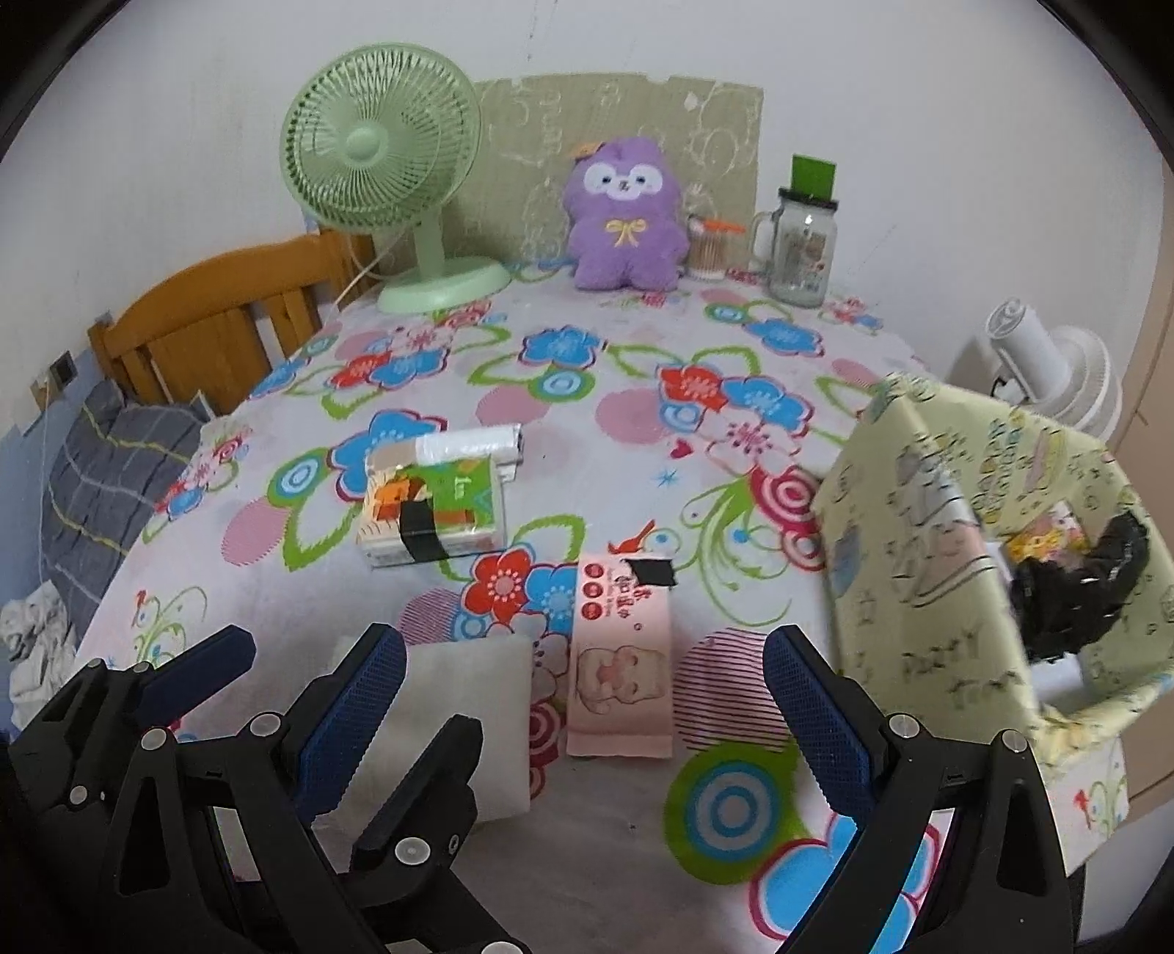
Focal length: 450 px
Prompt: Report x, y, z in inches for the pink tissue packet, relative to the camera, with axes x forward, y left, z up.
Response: (6.7, -0.6, -2.4)

